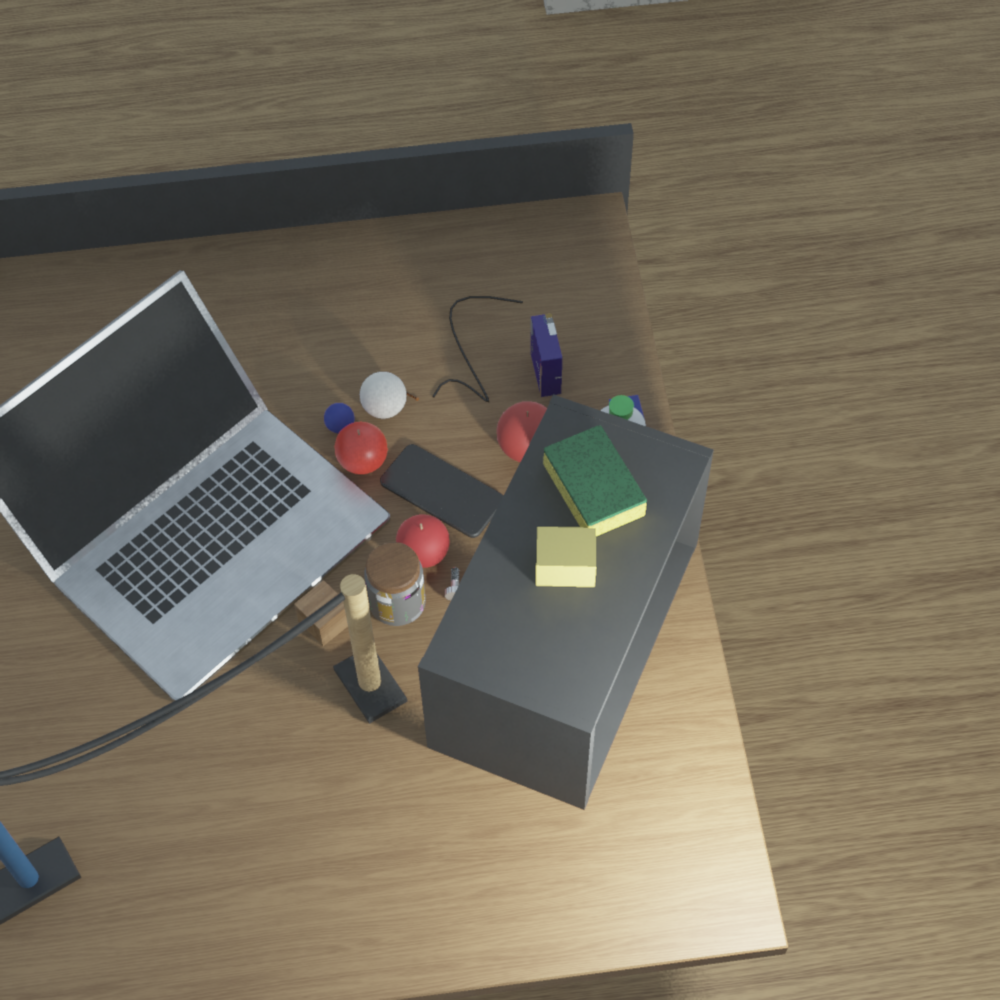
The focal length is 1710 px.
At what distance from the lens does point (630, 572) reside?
6.176 feet

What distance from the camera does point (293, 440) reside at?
2226mm

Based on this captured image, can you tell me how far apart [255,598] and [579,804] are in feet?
1.558

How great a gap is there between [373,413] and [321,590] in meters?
0.275

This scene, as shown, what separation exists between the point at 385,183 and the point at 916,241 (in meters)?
1.279

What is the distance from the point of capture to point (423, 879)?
76.01 inches

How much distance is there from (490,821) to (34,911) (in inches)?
20.47

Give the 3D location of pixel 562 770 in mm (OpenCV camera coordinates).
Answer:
(69, 300, 1899)

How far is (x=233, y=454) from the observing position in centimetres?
221.5

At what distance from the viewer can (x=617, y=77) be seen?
3466 mm

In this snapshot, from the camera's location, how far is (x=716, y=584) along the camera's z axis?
2860 mm

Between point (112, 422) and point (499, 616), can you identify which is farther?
point (112, 422)

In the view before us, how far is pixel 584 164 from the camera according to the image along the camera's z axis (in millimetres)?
2396

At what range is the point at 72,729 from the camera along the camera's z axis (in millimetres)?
2031

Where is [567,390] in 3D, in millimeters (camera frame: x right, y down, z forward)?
(90, -145, 2277)

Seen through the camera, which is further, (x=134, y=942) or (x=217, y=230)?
(x=217, y=230)

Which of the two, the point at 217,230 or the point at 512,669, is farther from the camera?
the point at 217,230
